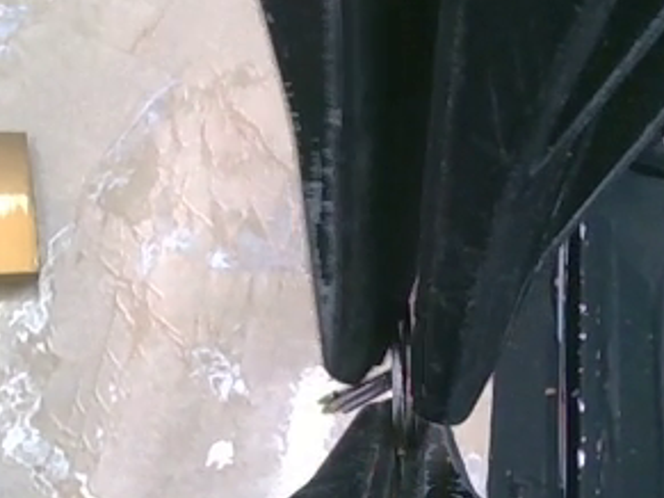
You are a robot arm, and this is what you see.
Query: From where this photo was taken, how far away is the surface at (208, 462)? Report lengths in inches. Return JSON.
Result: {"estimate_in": 12.8}
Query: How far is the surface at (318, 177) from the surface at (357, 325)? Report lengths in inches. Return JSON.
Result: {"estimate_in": 0.9}
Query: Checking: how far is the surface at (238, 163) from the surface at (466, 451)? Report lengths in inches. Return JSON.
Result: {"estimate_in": 6.0}
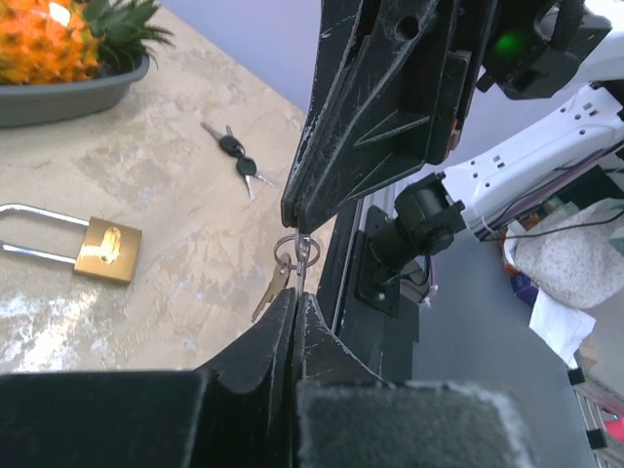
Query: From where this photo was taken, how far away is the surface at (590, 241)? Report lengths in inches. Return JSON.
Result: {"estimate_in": 29.7}
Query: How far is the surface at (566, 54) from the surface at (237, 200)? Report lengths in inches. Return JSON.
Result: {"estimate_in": 14.3}
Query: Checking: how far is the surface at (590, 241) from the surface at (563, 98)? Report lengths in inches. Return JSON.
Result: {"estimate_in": 11.6}
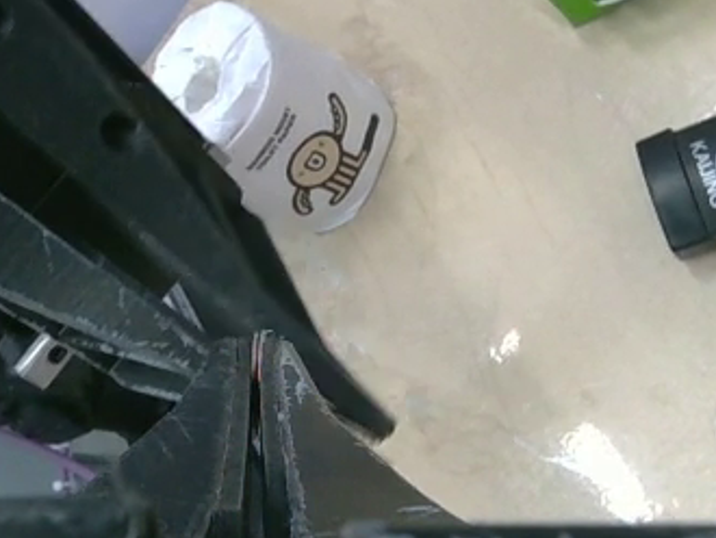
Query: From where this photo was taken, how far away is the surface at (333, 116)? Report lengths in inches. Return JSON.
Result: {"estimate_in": 18.8}
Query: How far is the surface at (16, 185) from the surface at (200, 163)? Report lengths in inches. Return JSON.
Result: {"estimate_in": 2.2}
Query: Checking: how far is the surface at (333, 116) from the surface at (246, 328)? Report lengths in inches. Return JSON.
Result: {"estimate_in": 12.7}
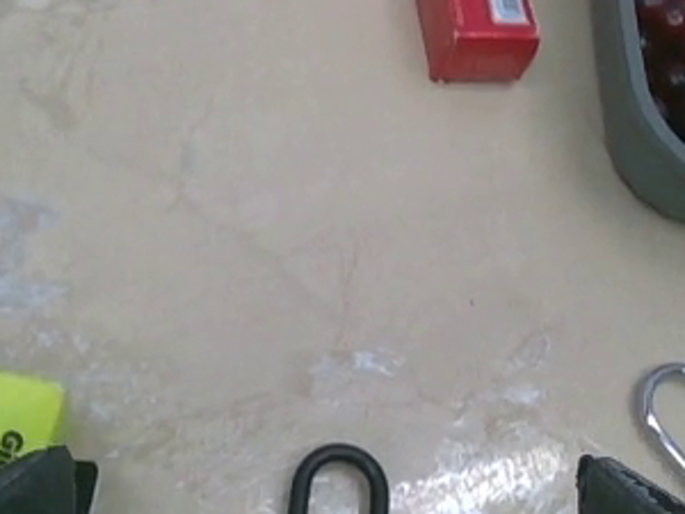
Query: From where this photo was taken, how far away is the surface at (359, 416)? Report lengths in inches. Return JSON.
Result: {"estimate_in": 15.5}
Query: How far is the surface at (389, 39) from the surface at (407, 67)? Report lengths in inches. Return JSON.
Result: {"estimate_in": 0.8}
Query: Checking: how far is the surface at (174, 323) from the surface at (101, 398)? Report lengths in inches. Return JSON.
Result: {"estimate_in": 1.8}
